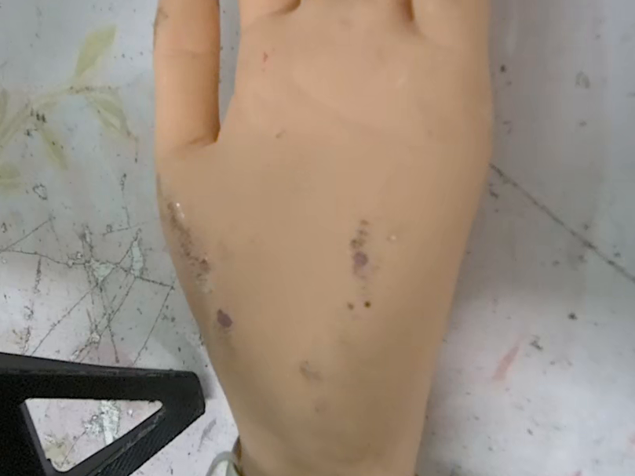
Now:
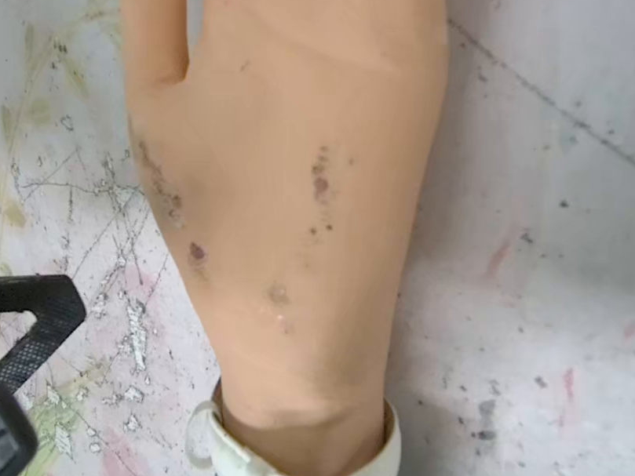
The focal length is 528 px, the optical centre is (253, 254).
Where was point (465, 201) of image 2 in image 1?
[474, 306]
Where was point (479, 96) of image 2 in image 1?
[490, 210]
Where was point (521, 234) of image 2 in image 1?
[530, 341]
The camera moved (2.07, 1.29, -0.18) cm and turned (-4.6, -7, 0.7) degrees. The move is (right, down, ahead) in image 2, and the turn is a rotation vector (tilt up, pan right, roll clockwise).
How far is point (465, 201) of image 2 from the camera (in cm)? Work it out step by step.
Match in image 1: (474, 306)
Lens distortion: small
With the camera's turn undone = (474, 306) rotated by (4.6, 7, -0.7) degrees = (553, 262)
Disparity in x = 553 − 465 = 88 px
Pixels from centre = 553 − 253 = 300 px
Depth = (focal length × move right − pixels from centre × move ahead) ÷ disparity = (528 × 2.07 − 300 × (-0.18)) ÷ 88 = (1092.96 − (-54)) ÷ 88 = 1146.96 ÷ 88 = 13.0 cm
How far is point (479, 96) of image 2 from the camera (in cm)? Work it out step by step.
Match in image 1: (490, 210)
Lens distortion: small, but non-square pixels can throw off triangulation
Depth by eye ≈ 12.0 cm
